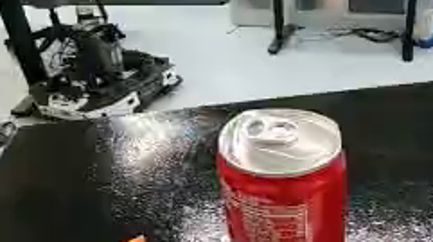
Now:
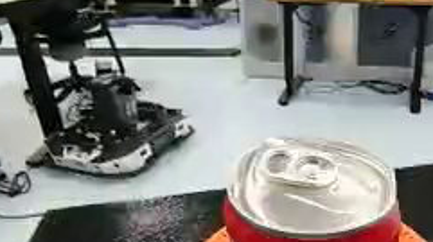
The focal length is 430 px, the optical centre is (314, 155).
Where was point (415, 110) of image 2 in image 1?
[408, 58]
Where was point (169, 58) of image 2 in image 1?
[154, 6]
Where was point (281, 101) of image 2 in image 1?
[270, 50]
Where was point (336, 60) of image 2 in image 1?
[327, 7]
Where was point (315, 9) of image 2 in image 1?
out of view
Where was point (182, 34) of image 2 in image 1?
out of view
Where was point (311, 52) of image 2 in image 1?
out of view
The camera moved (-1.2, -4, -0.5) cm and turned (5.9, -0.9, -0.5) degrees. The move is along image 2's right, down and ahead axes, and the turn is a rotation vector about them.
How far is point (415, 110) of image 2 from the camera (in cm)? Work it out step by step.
Same point in image 1: (408, 58)
Lens distortion: small
Corrected for the turn = (408, 58) rotated by (-5.9, 0.9, 0.5) degrees = (414, 104)
Disparity in y = 104 - 110 = -6 px, too small to triangulate
Depth by eye ≈ 284.9 cm
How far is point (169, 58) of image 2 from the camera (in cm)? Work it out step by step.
Same point in image 1: (154, 6)
Lens distortion: small
Corrected for the turn = (154, 6) rotated by (-5.9, 0.9, 0.5) degrees = (167, 53)
Disparity in y = 53 - 58 = -5 px, too small to triangulate
Depth by eye ≈ 406.4 cm
